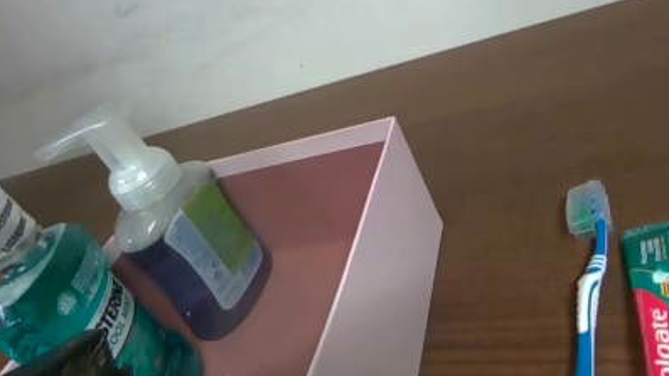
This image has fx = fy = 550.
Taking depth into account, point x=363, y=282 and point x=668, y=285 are 14 centimeters apart.
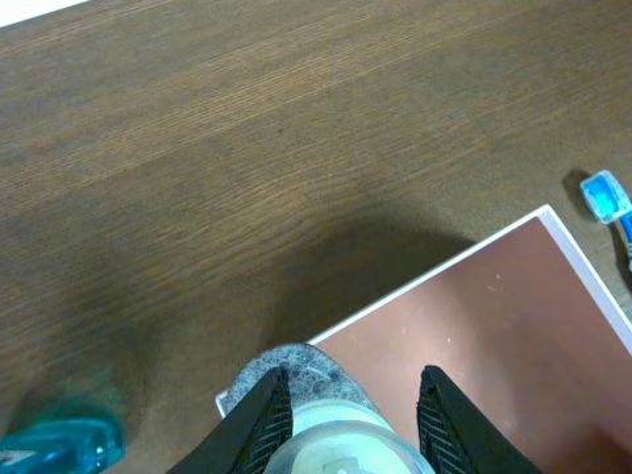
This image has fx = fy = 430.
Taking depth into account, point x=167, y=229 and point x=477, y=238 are 22 centimeters apart.
